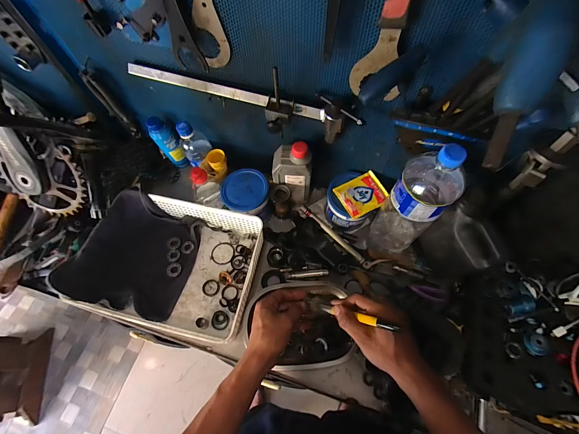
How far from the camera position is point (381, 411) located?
47.9cm

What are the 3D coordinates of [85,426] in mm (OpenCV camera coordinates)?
(-878, 901, 1190)

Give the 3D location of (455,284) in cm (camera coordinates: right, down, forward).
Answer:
(34.2, 13.9, 56.9)

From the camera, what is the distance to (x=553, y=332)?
482 millimetres

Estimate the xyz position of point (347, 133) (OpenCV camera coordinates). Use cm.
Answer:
(10.9, -15.7, 52.3)

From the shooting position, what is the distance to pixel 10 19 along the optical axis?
0.50m

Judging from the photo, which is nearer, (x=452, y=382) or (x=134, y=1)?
(x=134, y=1)

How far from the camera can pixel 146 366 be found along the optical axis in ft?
4.24

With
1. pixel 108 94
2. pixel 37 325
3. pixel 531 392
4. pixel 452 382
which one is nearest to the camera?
pixel 531 392

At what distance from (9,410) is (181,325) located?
1.23m

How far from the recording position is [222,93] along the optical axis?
1.591 feet

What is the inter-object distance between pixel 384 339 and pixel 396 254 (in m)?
0.27

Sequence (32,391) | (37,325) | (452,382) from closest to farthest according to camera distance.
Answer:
(452,382)
(32,391)
(37,325)

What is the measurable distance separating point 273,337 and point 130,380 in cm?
123.7

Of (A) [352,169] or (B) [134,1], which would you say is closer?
(B) [134,1]

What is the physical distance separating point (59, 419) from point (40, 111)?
130.4 cm

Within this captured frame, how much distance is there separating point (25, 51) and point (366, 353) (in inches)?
32.91

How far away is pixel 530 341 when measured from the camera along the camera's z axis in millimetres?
470

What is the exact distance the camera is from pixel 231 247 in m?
0.63

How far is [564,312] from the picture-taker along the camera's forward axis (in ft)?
1.62

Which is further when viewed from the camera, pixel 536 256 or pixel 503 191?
pixel 536 256

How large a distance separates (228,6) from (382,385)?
2.166 feet

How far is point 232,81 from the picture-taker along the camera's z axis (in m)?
0.49
